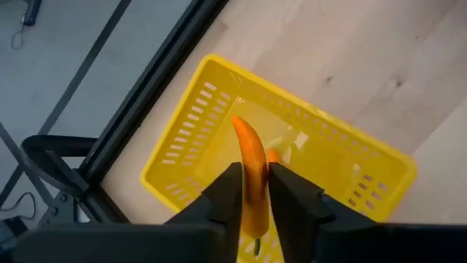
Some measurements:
The z-distance from the camera to the yellow basket at column 189, row 139 is 206 millimetres.
When pixel column 134, row 242 and pixel column 141, row 18 are compared by distance to the camera, the closer is pixel column 134, row 242.
The estimated depth of pixel column 47, row 154 from the camera is 261 millimetres.
Of the two, pixel column 65, row 114 and pixel column 106, row 148, the farther is pixel column 65, row 114.
